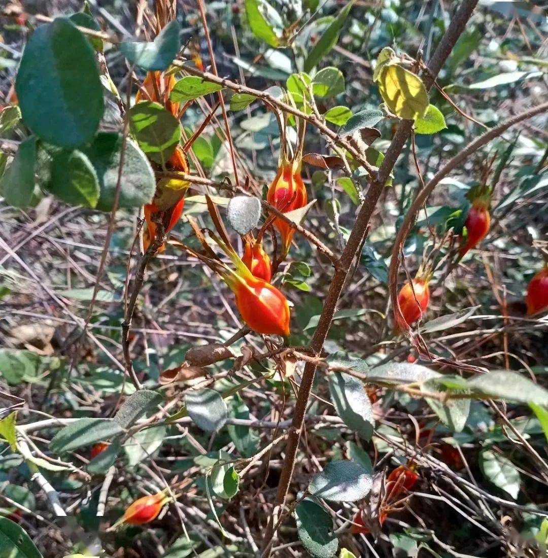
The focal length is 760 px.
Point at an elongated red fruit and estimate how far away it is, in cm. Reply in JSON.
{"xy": [287, 198], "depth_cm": 26.8}
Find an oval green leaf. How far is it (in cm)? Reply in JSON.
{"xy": [60, 85], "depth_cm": 19.2}
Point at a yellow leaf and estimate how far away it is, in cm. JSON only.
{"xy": [403, 92], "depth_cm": 22.4}
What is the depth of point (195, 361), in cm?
24.5
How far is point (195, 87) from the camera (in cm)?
23.3
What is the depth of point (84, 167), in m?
0.200
